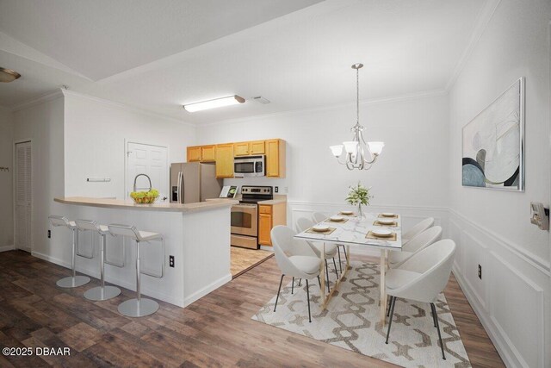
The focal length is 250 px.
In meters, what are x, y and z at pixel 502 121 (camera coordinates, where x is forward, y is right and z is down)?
(1.86, 1.69, -0.47)

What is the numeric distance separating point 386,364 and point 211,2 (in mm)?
3056

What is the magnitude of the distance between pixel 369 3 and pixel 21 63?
3826mm

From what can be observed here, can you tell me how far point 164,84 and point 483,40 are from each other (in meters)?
3.71

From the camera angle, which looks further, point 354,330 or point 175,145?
point 175,145

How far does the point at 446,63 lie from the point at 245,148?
355 cm

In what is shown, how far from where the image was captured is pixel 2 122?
4504 mm

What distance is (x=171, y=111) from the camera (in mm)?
4945

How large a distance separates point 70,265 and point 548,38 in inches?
217

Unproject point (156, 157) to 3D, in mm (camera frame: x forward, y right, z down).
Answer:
(5141, -2465, -552)

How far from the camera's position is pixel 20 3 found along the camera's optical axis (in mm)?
2199

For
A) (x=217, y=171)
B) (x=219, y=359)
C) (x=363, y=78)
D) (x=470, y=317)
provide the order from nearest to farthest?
(x=219, y=359)
(x=470, y=317)
(x=363, y=78)
(x=217, y=171)

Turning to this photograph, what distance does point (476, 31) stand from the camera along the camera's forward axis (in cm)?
228

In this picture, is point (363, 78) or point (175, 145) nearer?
point (363, 78)

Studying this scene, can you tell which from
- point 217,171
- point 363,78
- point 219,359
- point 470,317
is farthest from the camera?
point 217,171

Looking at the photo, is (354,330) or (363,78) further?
(363,78)

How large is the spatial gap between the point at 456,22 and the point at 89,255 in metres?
4.96

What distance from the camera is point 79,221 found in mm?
2934

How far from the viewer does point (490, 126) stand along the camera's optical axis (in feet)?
6.82

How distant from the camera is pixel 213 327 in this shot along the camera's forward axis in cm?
223

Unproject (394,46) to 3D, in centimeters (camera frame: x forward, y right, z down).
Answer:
(257, 123, -142)

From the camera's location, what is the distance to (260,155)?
495cm

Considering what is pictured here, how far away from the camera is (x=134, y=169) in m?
4.71
